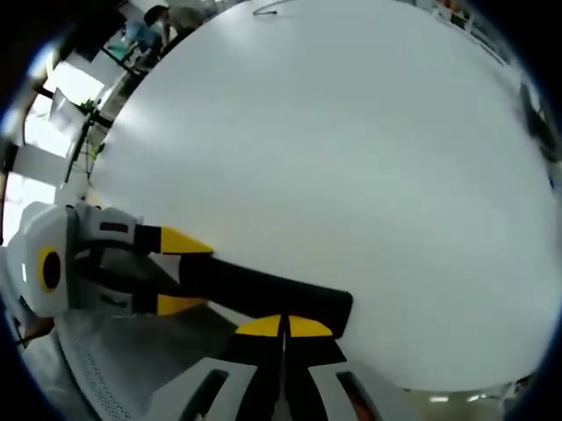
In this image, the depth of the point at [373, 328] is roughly 4.6 inches.
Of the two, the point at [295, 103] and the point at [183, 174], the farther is the point at [183, 174].
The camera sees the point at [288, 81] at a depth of 6.9 inches.
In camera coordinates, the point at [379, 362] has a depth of 4.3 inches.
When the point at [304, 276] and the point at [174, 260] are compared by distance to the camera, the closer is the point at [304, 276].
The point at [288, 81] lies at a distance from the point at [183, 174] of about 6.7 inches.
